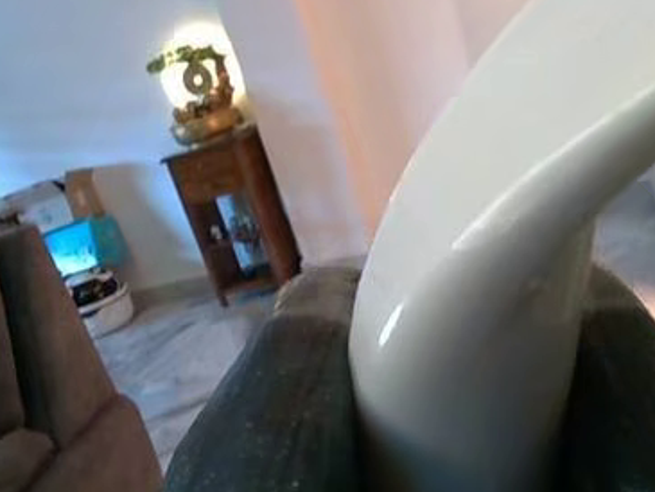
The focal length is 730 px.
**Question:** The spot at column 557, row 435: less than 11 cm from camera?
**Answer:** yes

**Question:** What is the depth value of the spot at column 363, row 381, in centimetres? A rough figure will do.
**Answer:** Estimated at 6 cm.

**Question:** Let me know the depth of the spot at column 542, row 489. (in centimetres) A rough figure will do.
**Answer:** I'd say 7 cm.

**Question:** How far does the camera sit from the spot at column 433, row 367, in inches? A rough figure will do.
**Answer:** I'd estimate 2 in.

